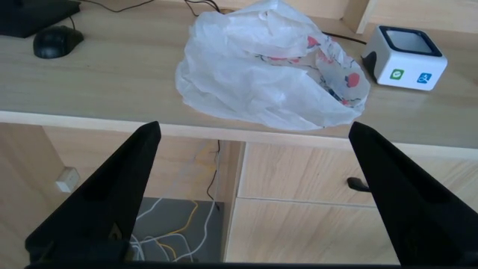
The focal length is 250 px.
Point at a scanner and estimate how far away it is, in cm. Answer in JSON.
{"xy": [407, 55], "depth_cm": 41.0}
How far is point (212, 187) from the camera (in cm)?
117.5
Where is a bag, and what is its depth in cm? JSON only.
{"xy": [269, 67], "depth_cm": 23.9}
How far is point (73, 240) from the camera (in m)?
0.07
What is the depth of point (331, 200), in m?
0.43
